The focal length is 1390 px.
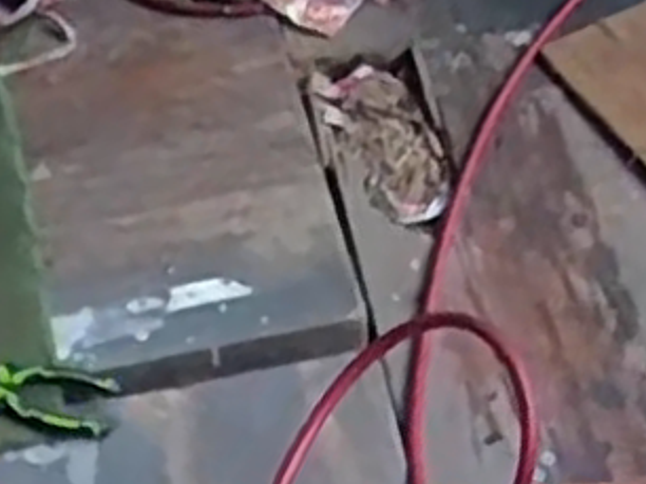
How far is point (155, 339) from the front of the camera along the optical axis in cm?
126.8

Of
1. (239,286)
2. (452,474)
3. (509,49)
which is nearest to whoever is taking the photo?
(452,474)

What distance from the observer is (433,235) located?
1.37 meters

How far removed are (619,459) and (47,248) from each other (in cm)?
56.6

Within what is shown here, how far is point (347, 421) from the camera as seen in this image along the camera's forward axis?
1.21m

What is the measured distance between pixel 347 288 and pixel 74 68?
44.1cm

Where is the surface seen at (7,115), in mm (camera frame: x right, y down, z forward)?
(-325, -131, 1453)

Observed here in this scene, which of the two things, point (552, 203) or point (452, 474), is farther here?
point (552, 203)

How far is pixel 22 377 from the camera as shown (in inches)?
48.21

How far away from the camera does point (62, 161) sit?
142.7cm

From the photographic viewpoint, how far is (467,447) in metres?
1.20

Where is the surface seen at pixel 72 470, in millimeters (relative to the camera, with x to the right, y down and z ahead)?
(-211, 193, 1189)

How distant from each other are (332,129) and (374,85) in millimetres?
73

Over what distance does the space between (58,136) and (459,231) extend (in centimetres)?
42.7

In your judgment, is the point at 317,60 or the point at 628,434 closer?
the point at 628,434

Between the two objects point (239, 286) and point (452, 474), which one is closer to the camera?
point (452, 474)

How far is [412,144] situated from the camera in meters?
1.48

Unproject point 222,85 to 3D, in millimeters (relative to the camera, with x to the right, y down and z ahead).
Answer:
(-109, -170, 1516)

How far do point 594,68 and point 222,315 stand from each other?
1.612 feet

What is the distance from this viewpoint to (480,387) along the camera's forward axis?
1233mm

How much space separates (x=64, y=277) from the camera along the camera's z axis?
1.31 metres

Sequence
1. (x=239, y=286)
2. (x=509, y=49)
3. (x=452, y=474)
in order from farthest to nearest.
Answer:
(x=509, y=49) > (x=239, y=286) > (x=452, y=474)

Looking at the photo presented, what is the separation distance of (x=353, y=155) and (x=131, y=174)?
23.4 centimetres
